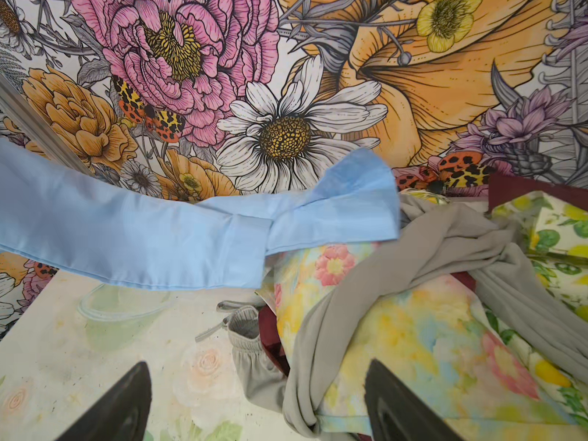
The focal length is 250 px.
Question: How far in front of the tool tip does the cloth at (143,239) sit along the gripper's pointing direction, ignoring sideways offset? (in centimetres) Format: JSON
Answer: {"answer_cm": 21.2}

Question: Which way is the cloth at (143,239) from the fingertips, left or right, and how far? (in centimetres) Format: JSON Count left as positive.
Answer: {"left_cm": 13.9}

